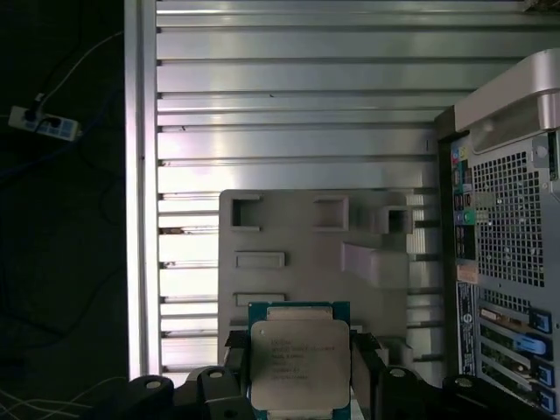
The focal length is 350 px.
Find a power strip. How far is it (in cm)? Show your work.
Location: (66, 131)
Edge pixels: (10, 115), (79, 132)
Size in the image = √((79 − 10)² + (132 − 115)²) = 71 px
Physical size ≈ 24.3 cm
Distance from the camera = focal length × physical size / size in the image = 350 × 24.3 / 71 = 119.8 cm
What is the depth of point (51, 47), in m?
1.209
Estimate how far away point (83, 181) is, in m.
1.188
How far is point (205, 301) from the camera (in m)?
0.399
